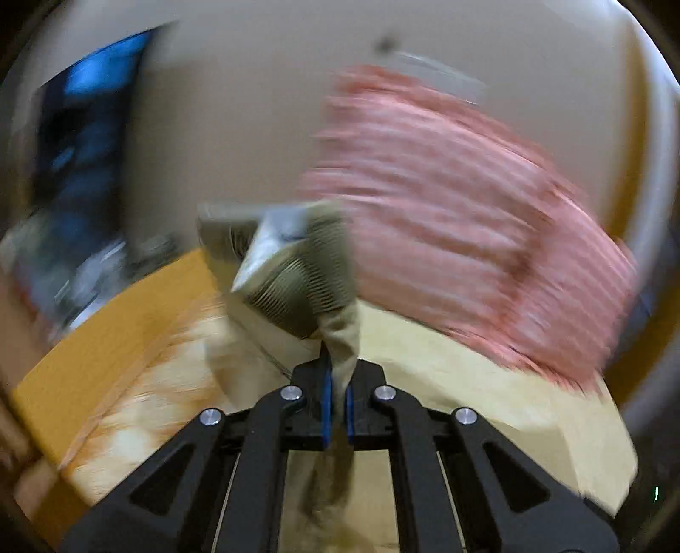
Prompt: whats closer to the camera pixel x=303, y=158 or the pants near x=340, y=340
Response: the pants near x=340, y=340

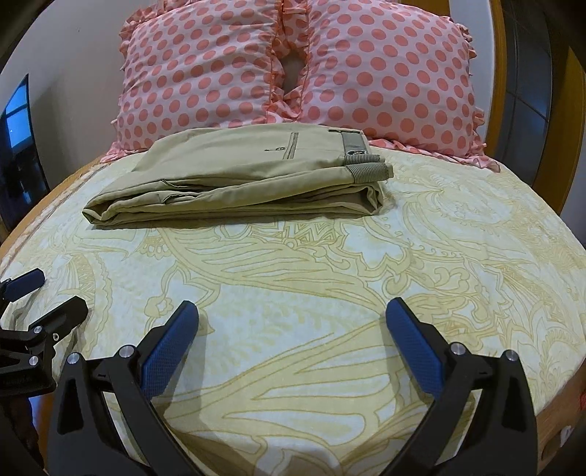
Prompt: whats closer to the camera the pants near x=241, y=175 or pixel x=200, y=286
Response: pixel x=200, y=286

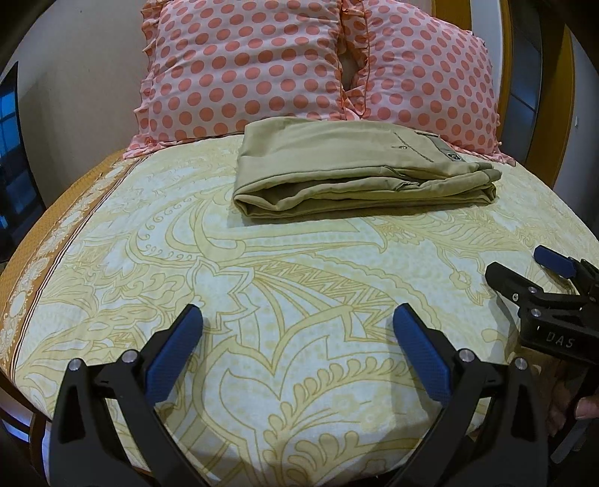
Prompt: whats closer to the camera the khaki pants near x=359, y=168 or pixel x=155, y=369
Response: pixel x=155, y=369

